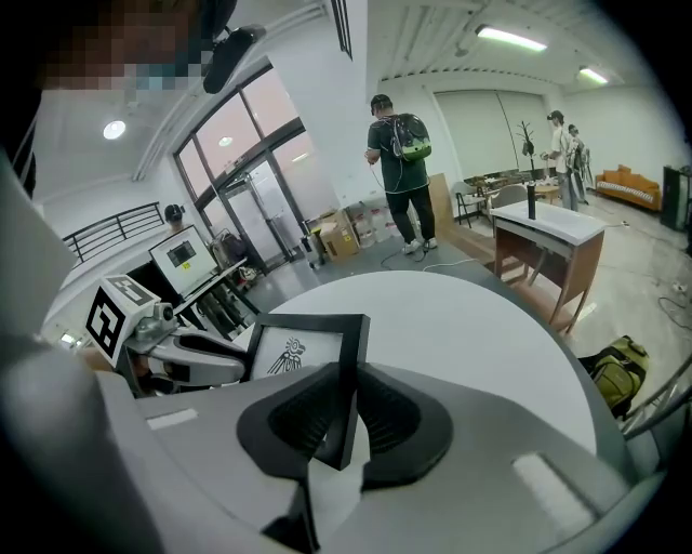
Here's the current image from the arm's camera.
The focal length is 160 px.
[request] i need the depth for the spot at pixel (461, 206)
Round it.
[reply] 257 centimeters
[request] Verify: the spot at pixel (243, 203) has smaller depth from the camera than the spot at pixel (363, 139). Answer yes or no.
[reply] No
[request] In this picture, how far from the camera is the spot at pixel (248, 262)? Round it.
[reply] 369 centimeters
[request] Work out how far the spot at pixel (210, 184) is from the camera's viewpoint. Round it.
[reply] 300 centimeters
